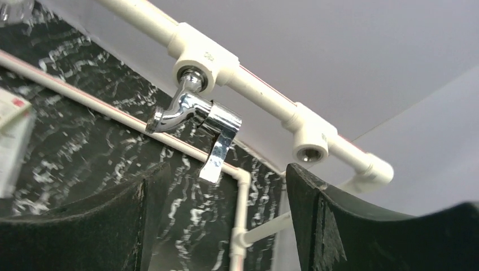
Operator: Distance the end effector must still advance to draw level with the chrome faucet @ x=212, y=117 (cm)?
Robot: Around 5.2 centimetres to go.
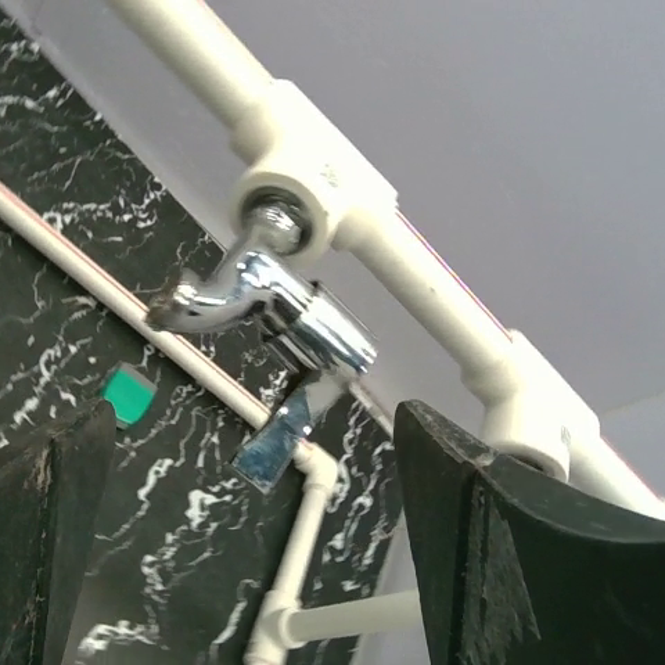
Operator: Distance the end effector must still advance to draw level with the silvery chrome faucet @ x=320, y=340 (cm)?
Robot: Around 3.7 centimetres to go.
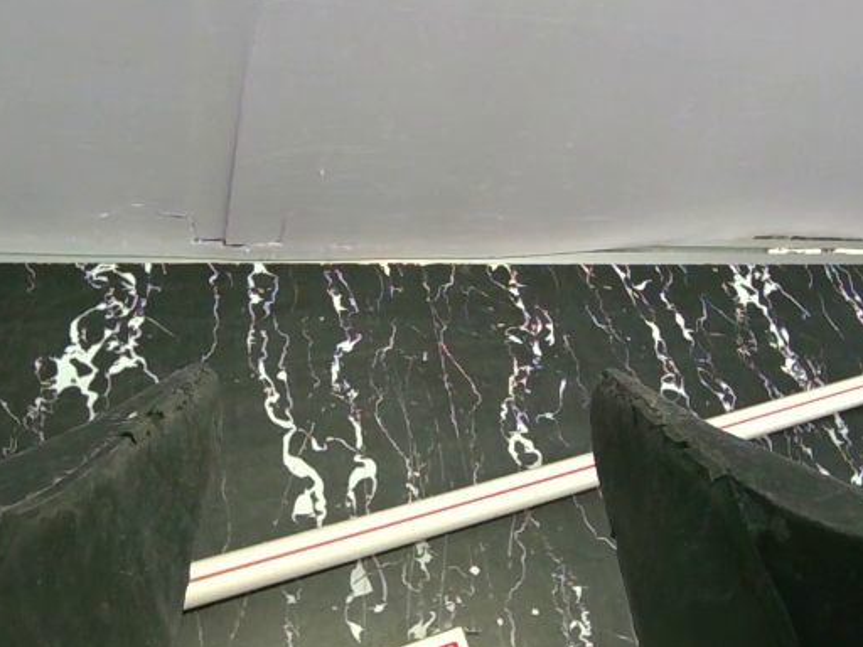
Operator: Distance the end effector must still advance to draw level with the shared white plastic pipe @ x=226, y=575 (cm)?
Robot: Around 6.6 centimetres to go.
